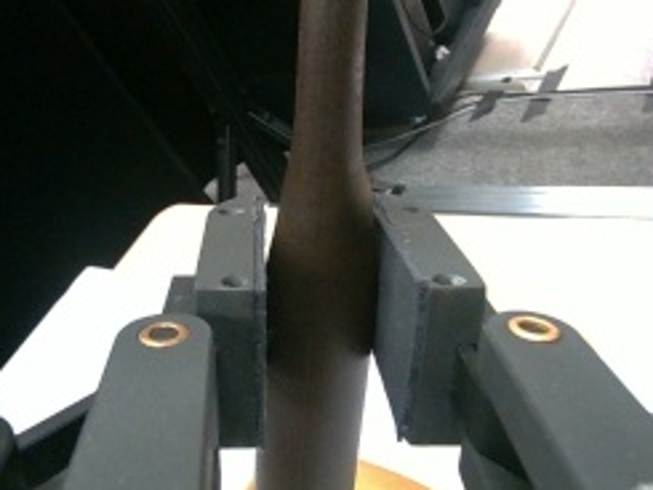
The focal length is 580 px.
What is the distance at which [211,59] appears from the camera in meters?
1.273

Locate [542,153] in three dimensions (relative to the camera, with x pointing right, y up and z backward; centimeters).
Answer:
(50.7, 21.7, -142.7)

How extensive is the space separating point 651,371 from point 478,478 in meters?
0.239

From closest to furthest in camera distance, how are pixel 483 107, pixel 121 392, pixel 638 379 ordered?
pixel 121 392
pixel 638 379
pixel 483 107

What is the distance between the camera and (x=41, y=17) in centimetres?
110.2

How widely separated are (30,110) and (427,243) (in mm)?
1212

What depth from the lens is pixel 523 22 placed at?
1846 millimetres

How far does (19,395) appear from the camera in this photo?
0.425 m

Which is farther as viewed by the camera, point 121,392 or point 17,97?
point 17,97

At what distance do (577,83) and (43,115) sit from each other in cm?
129.3

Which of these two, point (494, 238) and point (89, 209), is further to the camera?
point (89, 209)

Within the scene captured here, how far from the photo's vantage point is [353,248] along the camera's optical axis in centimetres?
9.4

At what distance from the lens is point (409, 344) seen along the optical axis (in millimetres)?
83

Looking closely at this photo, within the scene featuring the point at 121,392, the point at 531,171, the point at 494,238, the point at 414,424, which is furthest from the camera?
the point at 531,171

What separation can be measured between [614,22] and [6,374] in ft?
5.762

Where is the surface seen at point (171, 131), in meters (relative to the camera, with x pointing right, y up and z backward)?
(-0.374, 0.273, -1.376)

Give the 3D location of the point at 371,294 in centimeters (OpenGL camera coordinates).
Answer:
(0.7, -0.8, -9.8)

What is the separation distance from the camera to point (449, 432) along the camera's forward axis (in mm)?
85

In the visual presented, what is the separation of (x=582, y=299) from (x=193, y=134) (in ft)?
4.047

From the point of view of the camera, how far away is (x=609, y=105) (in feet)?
4.749

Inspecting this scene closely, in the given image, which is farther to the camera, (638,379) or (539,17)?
(539,17)

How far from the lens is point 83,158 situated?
1215 millimetres
